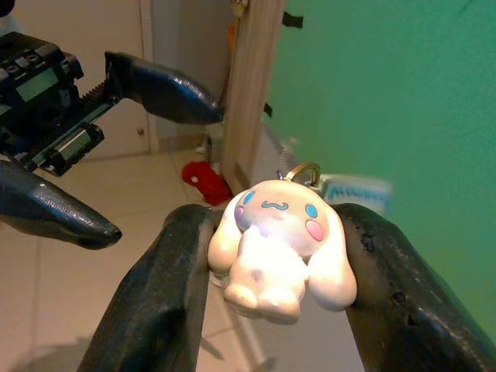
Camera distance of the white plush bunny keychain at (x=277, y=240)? Depth: 8 cm.
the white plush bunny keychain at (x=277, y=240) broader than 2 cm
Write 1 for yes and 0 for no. 1
